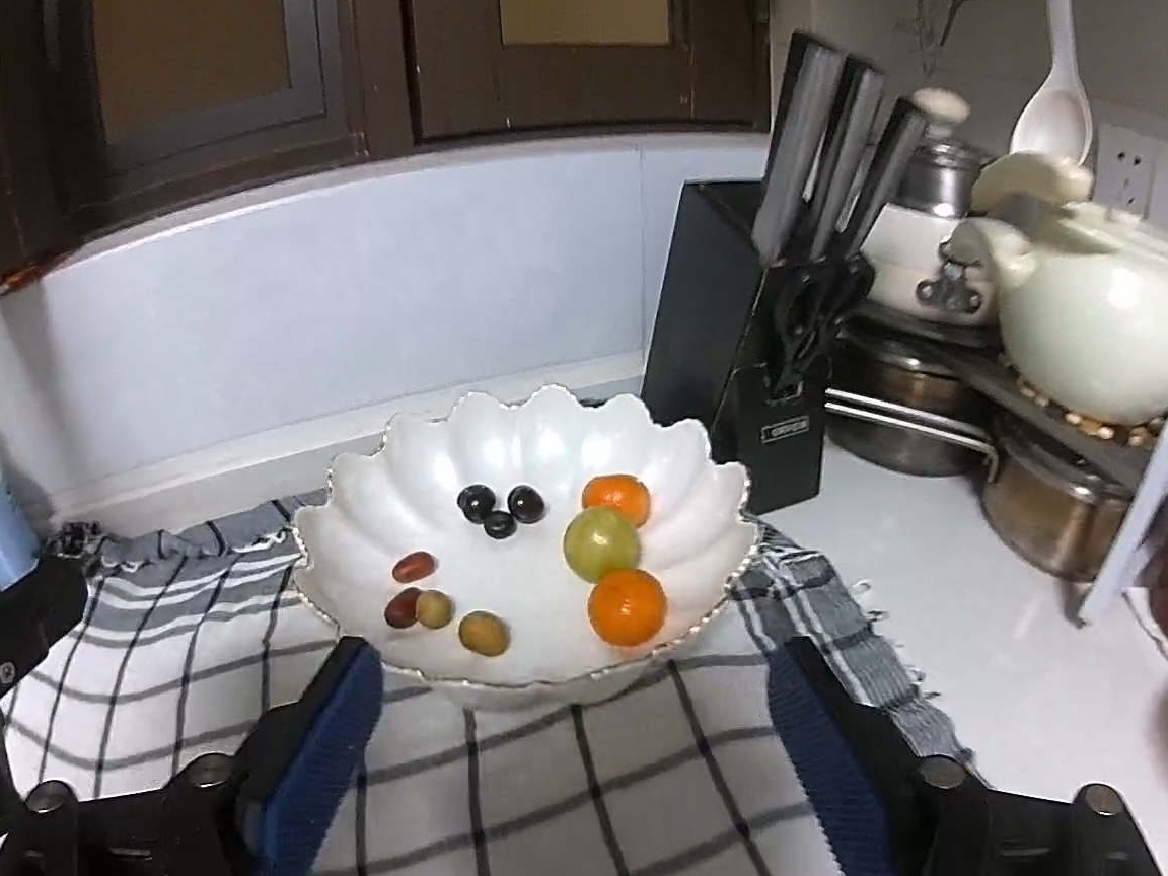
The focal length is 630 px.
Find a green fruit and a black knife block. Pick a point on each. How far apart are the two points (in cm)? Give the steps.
Green fruit: pixel (599, 545), depth ~ 38.0 cm
Black knife block: pixel (754, 353), depth ~ 39.1 cm
Offset in the image plane ~ 15.9 cm
Depth offset = 39.1 - 38.0 = 1.1 cm
Distance = sqrt(offset in the image plane**2 + depth offset**2) = sqrt(15.9**2 + 1.1**2) = 15.9 cm
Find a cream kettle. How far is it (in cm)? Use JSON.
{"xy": [1094, 333], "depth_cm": 27.2}
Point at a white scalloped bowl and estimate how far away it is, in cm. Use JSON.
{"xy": [688, 485], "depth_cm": 42.4}
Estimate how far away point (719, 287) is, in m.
0.39
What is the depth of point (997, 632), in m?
0.34
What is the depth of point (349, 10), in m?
0.40
